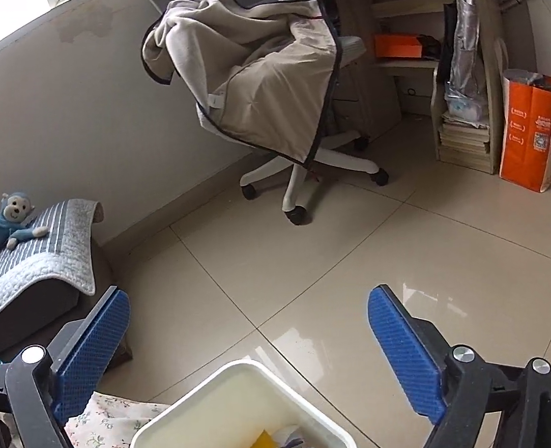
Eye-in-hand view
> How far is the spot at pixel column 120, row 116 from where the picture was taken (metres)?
About 1.062 m from the camera.
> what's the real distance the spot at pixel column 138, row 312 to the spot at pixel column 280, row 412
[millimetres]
652 mm or so.
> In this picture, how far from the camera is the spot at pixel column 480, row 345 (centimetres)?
Estimated at 50.6 cm.
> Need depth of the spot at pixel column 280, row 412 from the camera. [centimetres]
44.3 cm from the camera.
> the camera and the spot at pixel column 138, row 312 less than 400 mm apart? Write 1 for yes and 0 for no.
0
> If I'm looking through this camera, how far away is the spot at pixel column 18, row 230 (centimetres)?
It's about 69.0 cm away.
